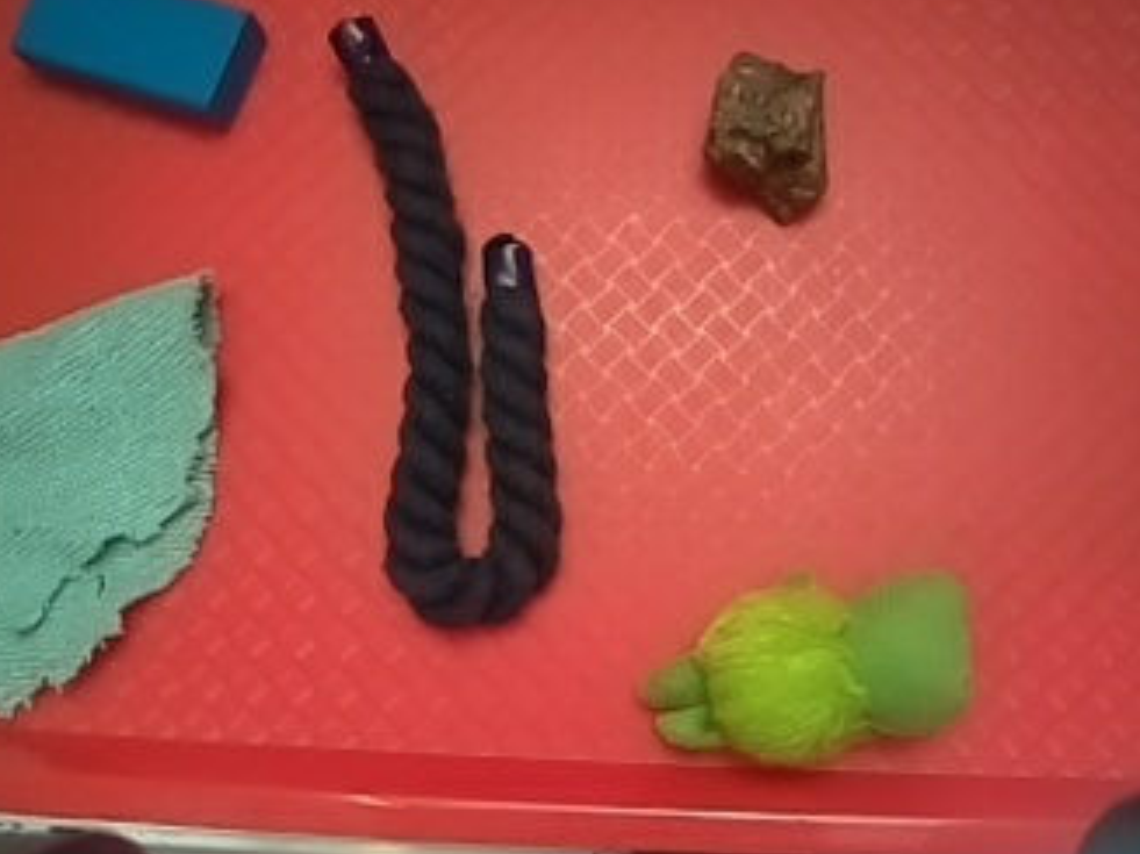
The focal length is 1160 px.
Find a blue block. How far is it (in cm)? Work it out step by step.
Location: (144, 36)
Endpoints: (26, 7), (253, 75)
Size in pixels = √((253 - 26)² + (75 - 7)²) = 237 px
True size ≈ 7.2 cm
Depth = focal length × true size / size in pixels = 1160 × 7.2 / 237 = 35.2 cm
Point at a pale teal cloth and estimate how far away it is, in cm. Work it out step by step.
Location: (26, 486)
Endpoints: (27, 332), (27, 705)
Size in pixels = 705 - 332 = 373 px
True size ≈ 10.5 cm
Depth = focal length × true size / size in pixels = 1160 × 10.5 / 373 = 32.7 cm
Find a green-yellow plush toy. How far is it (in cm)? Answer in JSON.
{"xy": [821, 671], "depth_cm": 28.9}
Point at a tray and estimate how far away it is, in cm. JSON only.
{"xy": [1103, 479], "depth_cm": 32.1}
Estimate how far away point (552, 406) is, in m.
0.32
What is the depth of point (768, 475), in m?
0.32
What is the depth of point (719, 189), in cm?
33.0
